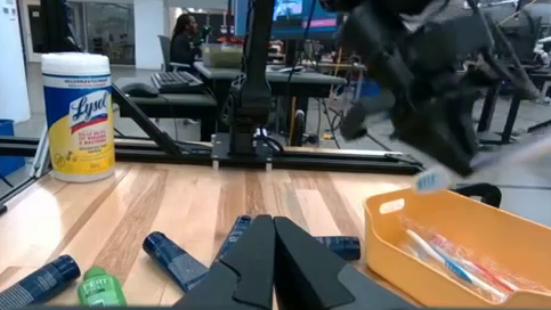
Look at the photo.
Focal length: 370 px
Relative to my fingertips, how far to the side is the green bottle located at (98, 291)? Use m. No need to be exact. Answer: left: 0.14
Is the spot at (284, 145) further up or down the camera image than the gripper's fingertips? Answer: Up.
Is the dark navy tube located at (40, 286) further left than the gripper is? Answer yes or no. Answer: Yes.
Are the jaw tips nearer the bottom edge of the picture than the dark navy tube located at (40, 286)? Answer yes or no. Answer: No.
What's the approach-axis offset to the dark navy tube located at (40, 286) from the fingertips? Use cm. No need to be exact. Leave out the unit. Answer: 19
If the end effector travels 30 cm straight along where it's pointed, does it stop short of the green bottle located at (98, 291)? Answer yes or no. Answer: No.
